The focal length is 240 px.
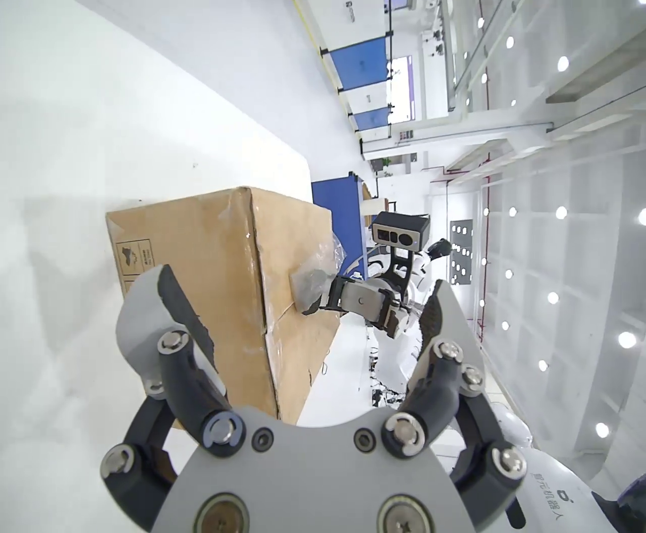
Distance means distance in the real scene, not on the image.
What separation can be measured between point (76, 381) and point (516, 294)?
10407mm

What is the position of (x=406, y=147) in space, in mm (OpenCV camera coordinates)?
(2568, -3512, 6648)

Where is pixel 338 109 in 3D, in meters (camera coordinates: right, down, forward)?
(0.473, -3.124, 4.543)

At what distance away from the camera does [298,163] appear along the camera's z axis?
77.6cm

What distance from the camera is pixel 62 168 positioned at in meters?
0.192

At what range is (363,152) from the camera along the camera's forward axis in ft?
22.548

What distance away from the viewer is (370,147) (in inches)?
268.15

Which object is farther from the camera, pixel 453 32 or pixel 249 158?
pixel 453 32

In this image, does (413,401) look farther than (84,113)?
No

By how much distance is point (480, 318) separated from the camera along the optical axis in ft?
29.275

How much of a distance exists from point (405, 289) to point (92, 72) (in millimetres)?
428

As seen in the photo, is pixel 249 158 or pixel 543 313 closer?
pixel 249 158

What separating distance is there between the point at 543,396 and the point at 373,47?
977.4 centimetres

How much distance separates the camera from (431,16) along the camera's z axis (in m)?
5.240

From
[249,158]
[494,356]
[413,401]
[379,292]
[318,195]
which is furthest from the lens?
[494,356]

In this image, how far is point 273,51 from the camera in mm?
2105

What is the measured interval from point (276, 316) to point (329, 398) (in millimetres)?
3953

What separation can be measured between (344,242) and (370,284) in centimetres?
90.2

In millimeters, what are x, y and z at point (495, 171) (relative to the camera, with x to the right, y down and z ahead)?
(6099, -3406, 7820)

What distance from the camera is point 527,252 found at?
727.1 cm

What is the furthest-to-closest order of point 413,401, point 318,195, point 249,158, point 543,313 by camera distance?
point 543,313
point 318,195
point 249,158
point 413,401

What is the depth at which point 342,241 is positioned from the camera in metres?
1.213

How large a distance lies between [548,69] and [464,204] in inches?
162.03
